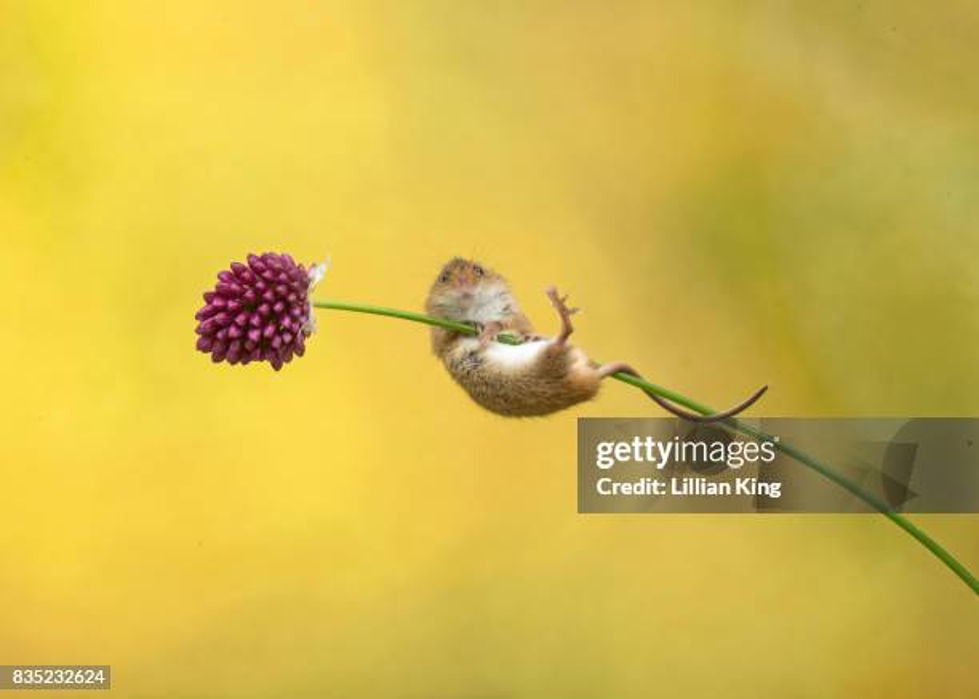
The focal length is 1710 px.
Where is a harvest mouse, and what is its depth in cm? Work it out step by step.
Pixel: (528, 360)
Edge pixels: (426, 303), (723, 418)
Apparent span = √((723 − 426)² + (418 − 303)²) = 318 px
Real span ≈ 8.7 cm
Distance from the camera = focal length × real span ÷ apparent span = 1710 × 8.7 ÷ 318 = 46.8 cm
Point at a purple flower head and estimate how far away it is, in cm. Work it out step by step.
Pixel: (258, 311)
Edge pixels: (200, 351), (323, 266)
Apparent span = √((323 − 200)² + (351 − 266)²) = 150 px
Real span ≈ 3.7 cm
Distance from the camera = focal length × real span ÷ apparent span = 1710 × 3.7 ÷ 150 = 42.2 cm
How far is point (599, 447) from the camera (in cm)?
52.8
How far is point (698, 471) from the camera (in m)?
0.52
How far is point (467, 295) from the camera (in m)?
0.48
